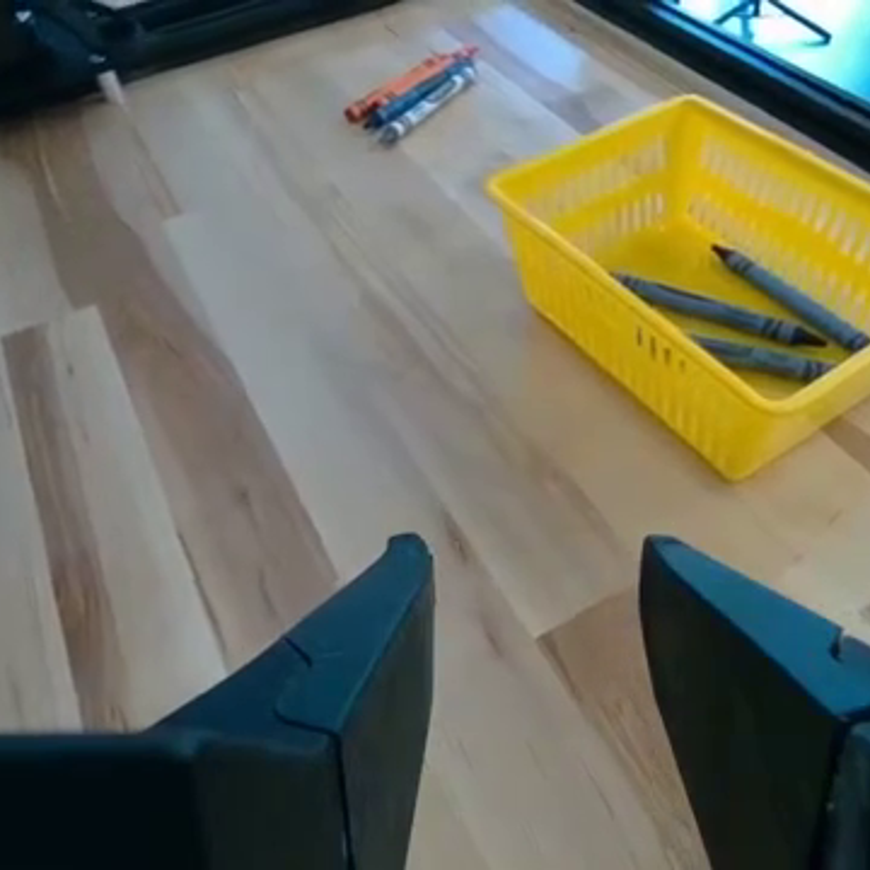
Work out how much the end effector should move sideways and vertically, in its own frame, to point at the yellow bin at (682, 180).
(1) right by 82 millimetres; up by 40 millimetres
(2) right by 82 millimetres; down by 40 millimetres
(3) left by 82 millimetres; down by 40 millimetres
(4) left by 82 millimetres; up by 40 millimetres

(1) right by 82 millimetres; up by 40 millimetres

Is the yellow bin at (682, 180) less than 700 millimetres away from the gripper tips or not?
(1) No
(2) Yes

(2) Yes

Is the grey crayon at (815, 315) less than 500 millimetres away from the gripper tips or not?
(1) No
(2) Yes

(2) Yes

